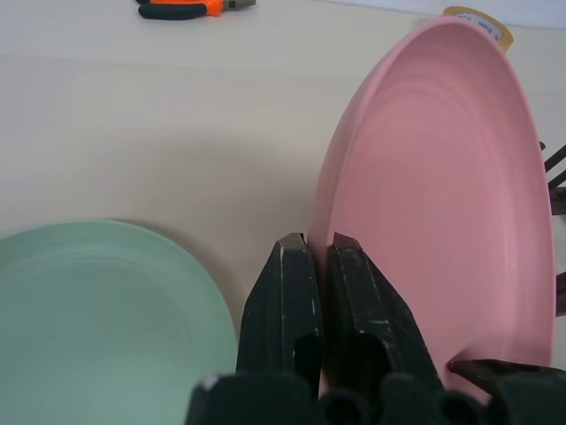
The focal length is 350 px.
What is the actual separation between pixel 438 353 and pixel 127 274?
19.0 centimetres

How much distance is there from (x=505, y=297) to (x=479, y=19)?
45.7 centimetres

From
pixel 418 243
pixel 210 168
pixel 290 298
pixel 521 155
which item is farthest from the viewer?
pixel 210 168

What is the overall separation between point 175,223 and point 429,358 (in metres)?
0.221

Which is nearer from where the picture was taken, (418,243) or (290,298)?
(290,298)

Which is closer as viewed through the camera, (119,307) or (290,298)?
(290,298)

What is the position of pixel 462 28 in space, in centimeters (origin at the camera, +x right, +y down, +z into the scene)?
(7.3, -7.6, 14.1)

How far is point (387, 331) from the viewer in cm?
6.3

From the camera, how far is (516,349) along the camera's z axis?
0.625 feet

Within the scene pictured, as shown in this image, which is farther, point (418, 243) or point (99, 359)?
point (99, 359)

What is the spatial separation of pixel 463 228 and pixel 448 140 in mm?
47

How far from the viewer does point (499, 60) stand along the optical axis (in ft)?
0.536

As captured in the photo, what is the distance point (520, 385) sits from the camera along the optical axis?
0.051 metres

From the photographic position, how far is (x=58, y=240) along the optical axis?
0.228 metres

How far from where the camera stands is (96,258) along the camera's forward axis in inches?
9.08

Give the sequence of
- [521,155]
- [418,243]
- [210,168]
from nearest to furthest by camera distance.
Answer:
[418,243] < [521,155] < [210,168]

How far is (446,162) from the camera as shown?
0.170 metres

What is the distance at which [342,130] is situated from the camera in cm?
9.6

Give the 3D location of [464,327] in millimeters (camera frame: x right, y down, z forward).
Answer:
(95, 60, 182)

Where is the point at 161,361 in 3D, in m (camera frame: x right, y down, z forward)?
(-0.072, 0.088, 0.205)

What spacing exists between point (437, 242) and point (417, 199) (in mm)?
25

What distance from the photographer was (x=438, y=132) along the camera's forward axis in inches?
6.45

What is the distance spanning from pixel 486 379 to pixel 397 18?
1.728ft
